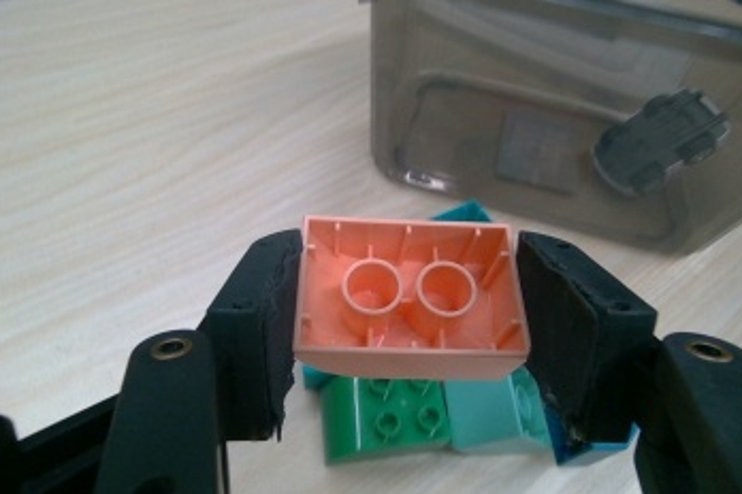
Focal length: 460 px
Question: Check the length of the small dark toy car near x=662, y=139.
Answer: 2.1 inches.

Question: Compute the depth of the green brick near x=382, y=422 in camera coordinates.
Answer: 7.0 inches.

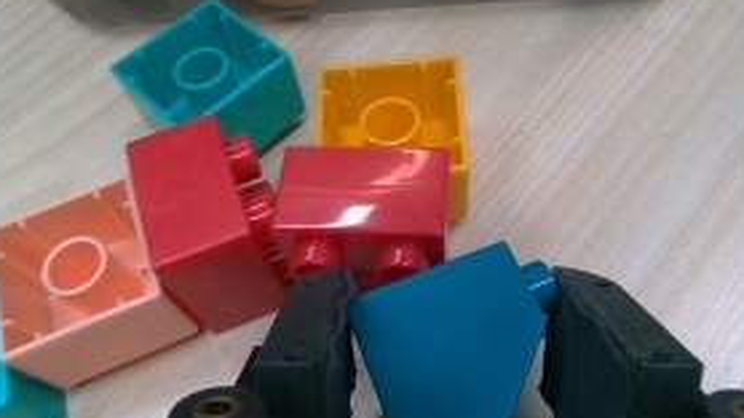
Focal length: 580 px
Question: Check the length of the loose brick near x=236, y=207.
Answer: 1.7 inches.

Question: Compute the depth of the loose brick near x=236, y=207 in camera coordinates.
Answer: 4.3 inches.

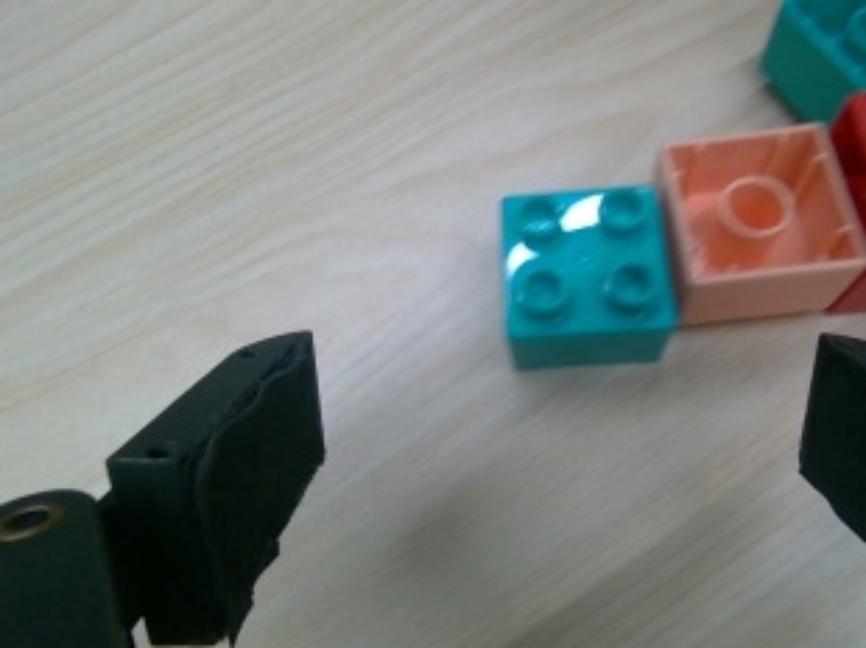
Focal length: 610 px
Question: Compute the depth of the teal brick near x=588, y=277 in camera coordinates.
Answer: 4.6 inches.

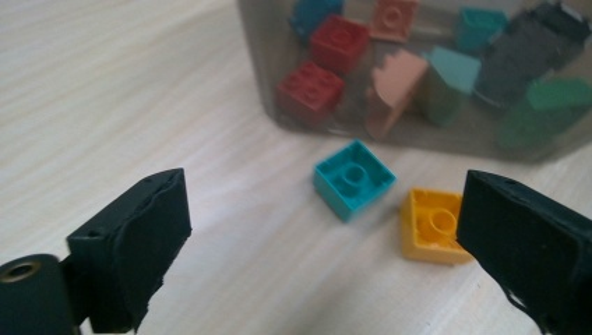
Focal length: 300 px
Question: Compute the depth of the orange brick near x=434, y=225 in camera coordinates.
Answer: 6.1 inches.

